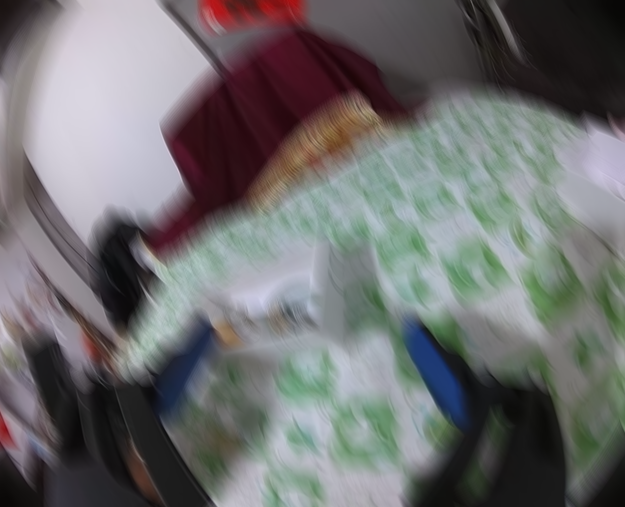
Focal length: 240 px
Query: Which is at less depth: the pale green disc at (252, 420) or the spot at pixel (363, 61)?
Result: pale green disc at (252, 420)
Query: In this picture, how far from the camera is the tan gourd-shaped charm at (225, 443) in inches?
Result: 5.9
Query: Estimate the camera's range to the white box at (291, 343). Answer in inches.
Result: 6.3
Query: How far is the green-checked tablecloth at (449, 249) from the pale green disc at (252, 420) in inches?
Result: 8.2
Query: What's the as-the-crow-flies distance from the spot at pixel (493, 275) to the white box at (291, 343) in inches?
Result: 5.9
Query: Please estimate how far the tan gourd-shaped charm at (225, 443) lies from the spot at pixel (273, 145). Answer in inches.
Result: 19.0
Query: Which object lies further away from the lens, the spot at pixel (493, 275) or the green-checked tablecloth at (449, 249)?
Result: green-checked tablecloth at (449, 249)
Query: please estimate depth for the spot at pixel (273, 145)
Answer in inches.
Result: 17.4
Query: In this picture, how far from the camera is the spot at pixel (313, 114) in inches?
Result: 15.3
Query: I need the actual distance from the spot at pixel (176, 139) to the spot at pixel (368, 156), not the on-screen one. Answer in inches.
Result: 16.8
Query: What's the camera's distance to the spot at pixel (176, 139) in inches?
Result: 17.5
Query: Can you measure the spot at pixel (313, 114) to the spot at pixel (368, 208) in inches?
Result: 9.7
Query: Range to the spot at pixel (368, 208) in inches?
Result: 10.6
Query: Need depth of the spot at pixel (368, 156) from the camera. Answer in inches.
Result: 14.9
